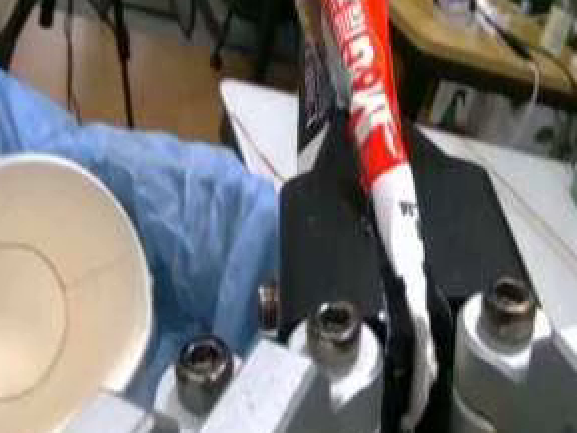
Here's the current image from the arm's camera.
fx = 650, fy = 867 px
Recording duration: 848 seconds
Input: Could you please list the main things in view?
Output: In view are a pale paper cup, crinkled blue material, a red and white wrapper, a black and grey gripper with metal bolts, white surfaces and a wooden table.
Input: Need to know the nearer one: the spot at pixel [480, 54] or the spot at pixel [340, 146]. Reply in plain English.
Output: The spot at pixel [340, 146], by the look of it.
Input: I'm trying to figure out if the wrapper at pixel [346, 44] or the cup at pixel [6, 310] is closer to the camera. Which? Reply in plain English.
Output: That's the wrapper.
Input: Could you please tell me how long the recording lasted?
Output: The recording lasted 848 seconds.
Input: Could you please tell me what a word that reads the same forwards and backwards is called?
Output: A word that reads the same forwards and backwards is called a palindrome.
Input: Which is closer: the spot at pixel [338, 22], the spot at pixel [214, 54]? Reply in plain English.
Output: I'd say the spot at pixel [338, 22].
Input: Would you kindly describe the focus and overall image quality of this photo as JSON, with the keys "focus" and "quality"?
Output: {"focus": "soft and somewhat blurry", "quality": "low"}
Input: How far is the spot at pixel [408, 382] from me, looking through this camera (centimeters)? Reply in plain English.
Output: 9.6 centimetres or so.
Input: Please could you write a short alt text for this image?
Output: Close-up view from a robotic gripper holding a printed strip of packaging beside an open cup.
